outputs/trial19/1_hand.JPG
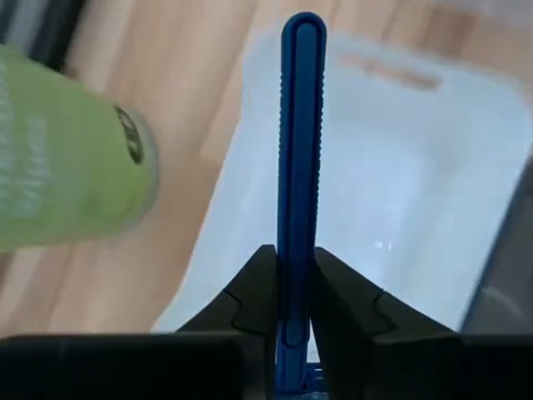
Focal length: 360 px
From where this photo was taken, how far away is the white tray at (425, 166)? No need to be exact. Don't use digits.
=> Twenty-four centimetres
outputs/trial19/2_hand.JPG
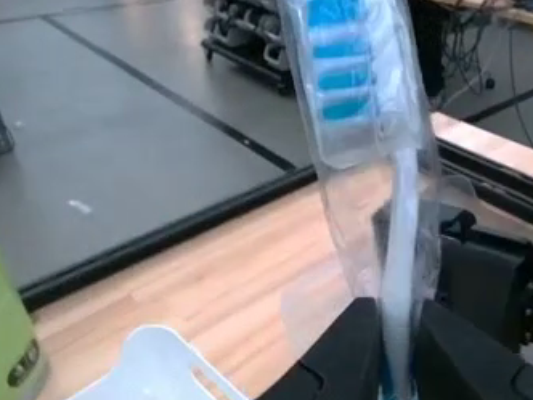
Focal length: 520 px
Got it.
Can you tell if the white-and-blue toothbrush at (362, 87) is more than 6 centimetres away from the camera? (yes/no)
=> Yes
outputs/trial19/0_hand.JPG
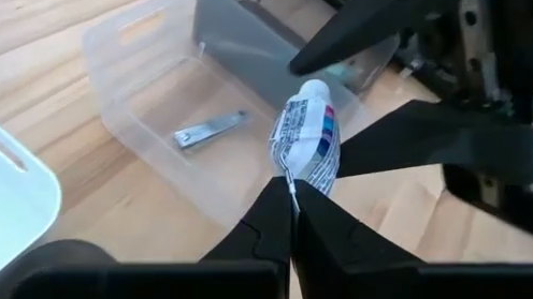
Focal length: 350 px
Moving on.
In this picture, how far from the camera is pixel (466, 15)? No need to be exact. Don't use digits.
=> Fourteen centimetres
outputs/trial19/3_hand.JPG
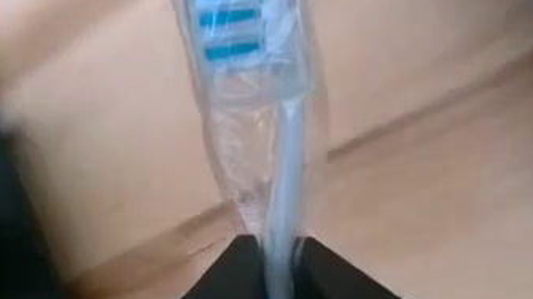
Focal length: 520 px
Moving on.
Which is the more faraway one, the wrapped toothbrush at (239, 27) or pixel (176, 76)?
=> Pixel (176, 76)
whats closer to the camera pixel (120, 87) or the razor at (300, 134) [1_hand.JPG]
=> The razor at (300, 134)
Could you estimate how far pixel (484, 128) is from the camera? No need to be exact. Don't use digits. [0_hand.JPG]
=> Fourteen centimetres
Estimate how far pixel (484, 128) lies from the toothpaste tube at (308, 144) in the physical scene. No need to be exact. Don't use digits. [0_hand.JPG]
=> Seven centimetres
